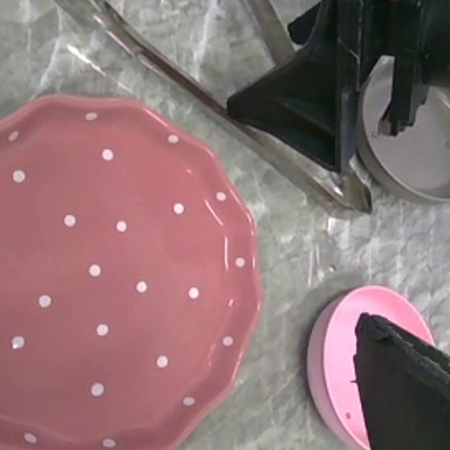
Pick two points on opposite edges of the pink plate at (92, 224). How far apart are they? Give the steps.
Physical size ≈ 19.3 cm
Edge pixels: (0, 121), (178, 445)
Size in pixels = √((178 − 0)² + (445 − 121)²) = 370 px
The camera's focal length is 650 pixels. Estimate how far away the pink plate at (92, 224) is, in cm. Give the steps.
Distance from the camera = focal length × physical size ÷ size in pixels = 650 × 19.3 ÷ 370 = 33.9 cm
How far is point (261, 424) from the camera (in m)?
0.408
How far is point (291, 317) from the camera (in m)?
0.424
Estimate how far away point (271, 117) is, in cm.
35.0
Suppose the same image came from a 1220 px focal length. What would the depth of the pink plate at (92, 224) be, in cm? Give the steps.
Distance from the camera = focal length × physical size ÷ size in pixels = 1220 × 19.3 ÷ 370 = 63.6 cm
